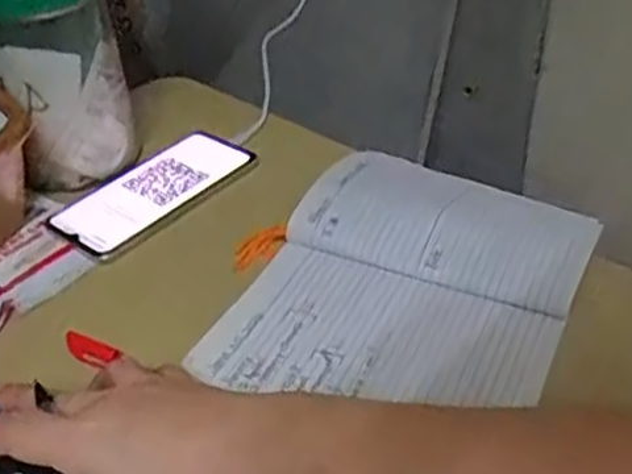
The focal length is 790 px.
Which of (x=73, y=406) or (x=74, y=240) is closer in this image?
(x=73, y=406)

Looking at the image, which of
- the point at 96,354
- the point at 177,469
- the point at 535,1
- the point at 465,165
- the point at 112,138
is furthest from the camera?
the point at 465,165

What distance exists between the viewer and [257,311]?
50.0cm

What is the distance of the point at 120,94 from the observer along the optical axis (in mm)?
605

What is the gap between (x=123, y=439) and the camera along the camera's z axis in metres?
0.35

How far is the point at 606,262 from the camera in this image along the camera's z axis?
52.1 centimetres

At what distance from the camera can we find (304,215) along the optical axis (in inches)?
21.75

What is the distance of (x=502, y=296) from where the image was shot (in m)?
0.49

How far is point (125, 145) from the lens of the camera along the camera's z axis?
0.63 metres

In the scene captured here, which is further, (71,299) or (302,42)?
(302,42)

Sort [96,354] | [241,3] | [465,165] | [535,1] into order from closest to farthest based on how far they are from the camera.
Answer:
[96,354] < [535,1] < [241,3] < [465,165]

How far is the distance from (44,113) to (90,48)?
5.9cm

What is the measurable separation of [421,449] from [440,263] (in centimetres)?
17.7

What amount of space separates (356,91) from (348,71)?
0.150 feet

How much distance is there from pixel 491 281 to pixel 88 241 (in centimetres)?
28.1

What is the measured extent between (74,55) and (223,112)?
0.556 ft

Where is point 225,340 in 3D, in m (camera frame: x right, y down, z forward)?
(-0.054, 0.063, 0.479)

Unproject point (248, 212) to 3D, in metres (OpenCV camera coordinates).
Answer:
(-0.051, -0.018, 0.592)

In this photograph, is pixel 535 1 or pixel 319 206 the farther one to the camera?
pixel 535 1

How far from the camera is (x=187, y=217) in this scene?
57.4 cm

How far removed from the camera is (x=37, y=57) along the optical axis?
55.2 centimetres

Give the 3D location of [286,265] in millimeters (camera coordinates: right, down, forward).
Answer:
(-20, 19, 535)

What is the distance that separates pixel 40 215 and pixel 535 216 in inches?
14.61
